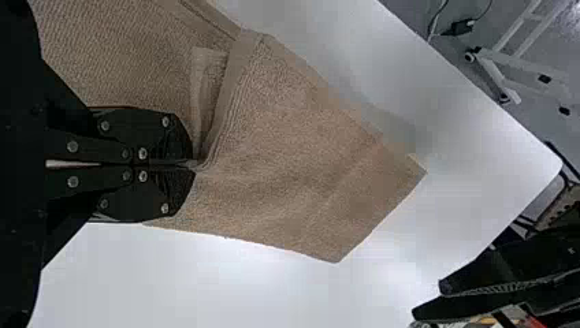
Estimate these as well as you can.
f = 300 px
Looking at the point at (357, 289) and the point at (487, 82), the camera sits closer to the point at (357, 289).
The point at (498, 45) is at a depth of 1.210 meters.
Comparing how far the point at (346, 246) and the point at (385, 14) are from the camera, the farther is the point at (346, 246).
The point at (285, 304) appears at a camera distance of 0.465 meters.
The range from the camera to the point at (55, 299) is 0.311 meters.
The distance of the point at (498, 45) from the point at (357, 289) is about 1.227 meters.
